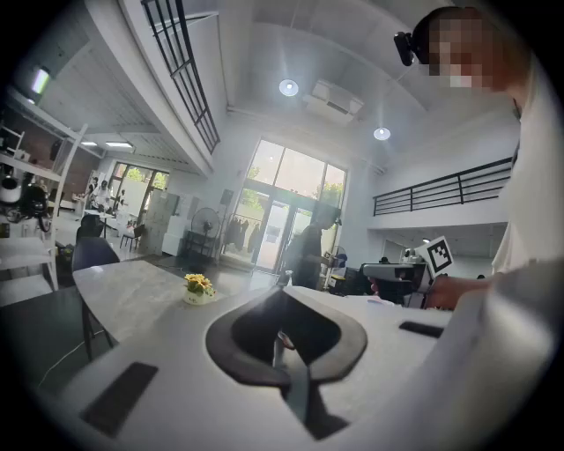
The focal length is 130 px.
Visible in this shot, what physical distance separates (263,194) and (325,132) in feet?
10.48

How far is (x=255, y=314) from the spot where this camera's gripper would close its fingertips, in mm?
42

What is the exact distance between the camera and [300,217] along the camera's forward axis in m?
4.69

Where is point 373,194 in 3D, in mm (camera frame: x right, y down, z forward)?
(3905, -1153, 4734)

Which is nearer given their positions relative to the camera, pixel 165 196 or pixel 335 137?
pixel 165 196

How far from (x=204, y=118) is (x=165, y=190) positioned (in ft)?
8.70

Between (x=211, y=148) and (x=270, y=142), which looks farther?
(x=270, y=142)

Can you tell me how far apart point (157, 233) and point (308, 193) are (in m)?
5.25

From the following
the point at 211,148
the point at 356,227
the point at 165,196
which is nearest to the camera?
the point at 165,196

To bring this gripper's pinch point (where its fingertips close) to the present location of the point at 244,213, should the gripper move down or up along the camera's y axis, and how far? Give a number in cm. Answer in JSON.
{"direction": "up", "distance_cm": 33.0}

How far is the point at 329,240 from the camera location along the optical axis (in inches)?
183.30

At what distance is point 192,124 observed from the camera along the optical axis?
77.68 inches

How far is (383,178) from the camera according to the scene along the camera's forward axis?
438.8 cm

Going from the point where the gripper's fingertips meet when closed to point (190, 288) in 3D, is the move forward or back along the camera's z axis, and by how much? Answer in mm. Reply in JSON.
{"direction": "forward", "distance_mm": 520}

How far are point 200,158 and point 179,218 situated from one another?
1868 mm

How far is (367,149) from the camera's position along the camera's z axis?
4.22 m

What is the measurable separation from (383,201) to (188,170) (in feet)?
23.38

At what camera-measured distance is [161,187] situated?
11.433 feet

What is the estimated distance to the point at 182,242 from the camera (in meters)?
3.41

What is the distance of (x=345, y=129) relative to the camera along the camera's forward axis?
403.9 centimetres

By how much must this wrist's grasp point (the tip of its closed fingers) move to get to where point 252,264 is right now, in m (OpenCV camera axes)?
(-0.868, 1.328, 3.964)

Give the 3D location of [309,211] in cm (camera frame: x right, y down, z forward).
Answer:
(112.7, -37.3, 477.1)

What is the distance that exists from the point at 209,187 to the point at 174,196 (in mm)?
1127

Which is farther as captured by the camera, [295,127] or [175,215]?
[295,127]

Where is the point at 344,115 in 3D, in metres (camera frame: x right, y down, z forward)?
(2.160, -3.539, 3.409)

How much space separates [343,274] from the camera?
384.1 centimetres

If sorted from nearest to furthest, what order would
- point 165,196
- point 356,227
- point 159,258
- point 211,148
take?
1. point 159,258
2. point 165,196
3. point 211,148
4. point 356,227
